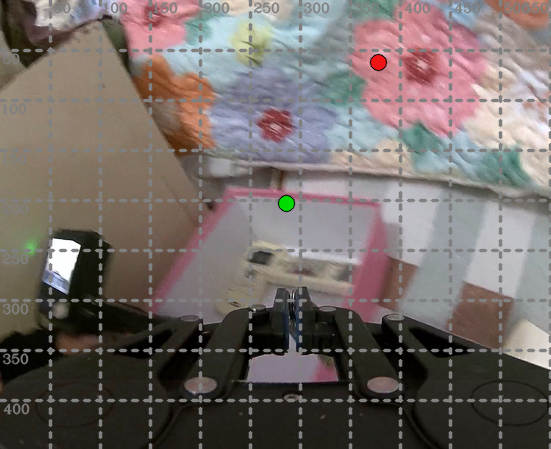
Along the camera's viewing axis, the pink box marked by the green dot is 37.3cm out.
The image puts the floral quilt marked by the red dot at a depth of 29.8cm.
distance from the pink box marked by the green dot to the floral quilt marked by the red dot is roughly 20.0cm
